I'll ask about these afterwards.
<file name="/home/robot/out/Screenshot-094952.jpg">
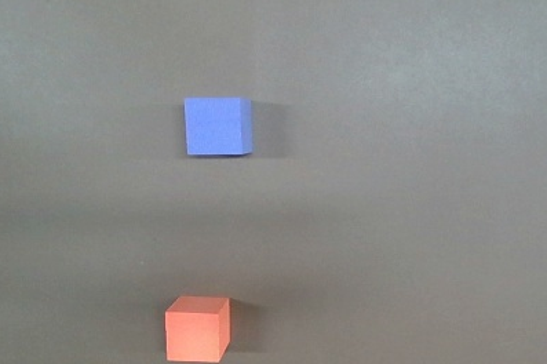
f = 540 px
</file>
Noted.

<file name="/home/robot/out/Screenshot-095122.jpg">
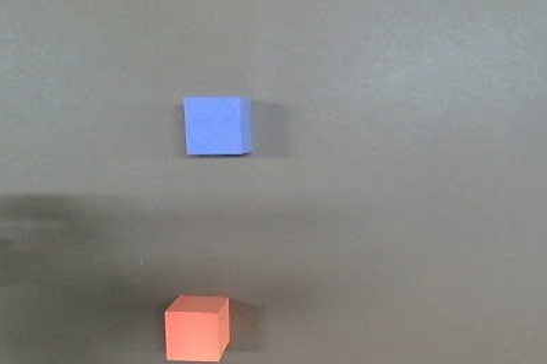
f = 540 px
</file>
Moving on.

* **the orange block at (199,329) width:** 7.9 cm.
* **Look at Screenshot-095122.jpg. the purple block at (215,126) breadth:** 7.0 cm.
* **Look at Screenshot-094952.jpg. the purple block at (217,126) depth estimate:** 56.6 cm.
